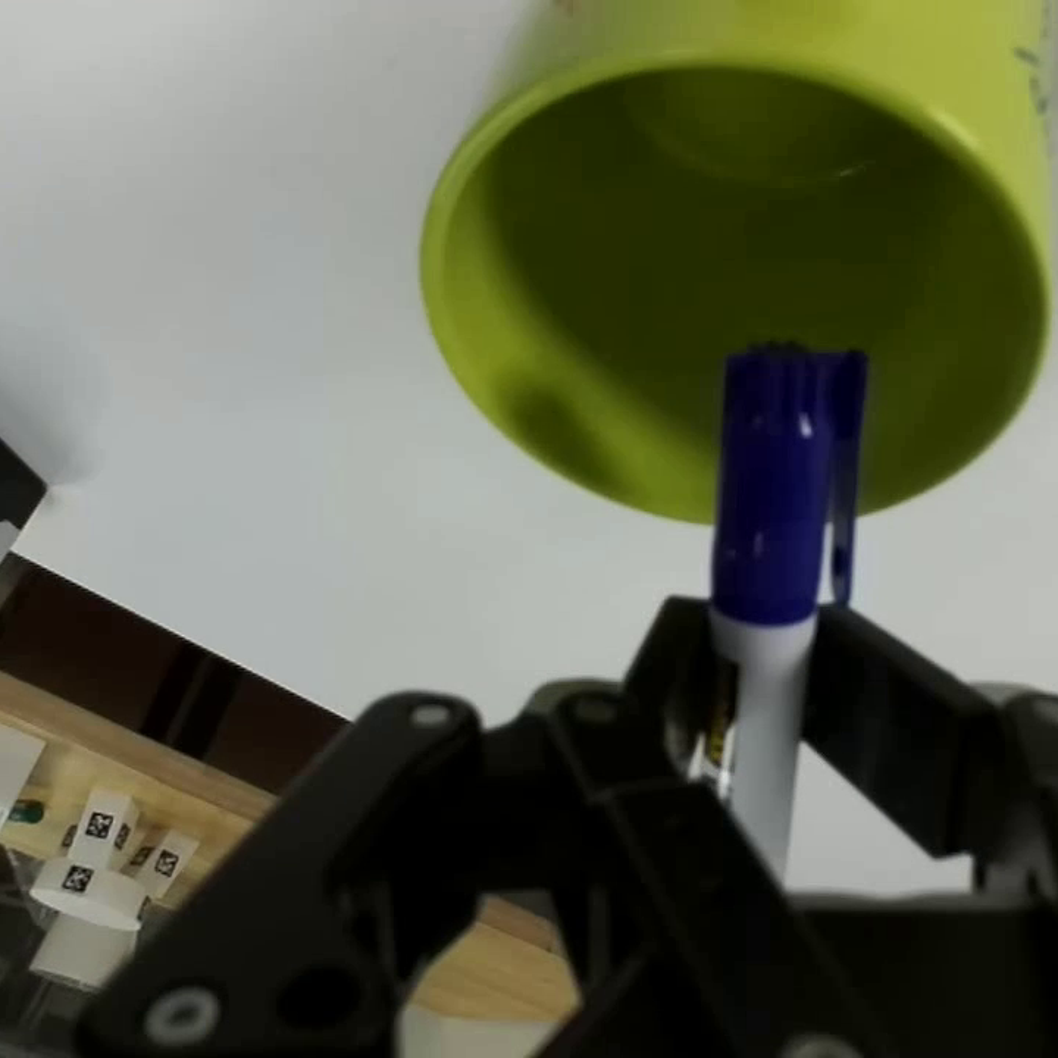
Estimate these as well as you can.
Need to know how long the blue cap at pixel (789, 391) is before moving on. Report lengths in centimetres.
3.8 cm

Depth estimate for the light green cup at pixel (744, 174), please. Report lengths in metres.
0.230 m

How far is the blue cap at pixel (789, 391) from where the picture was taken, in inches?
5.6 in

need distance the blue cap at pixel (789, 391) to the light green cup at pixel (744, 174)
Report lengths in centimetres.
10.7 cm

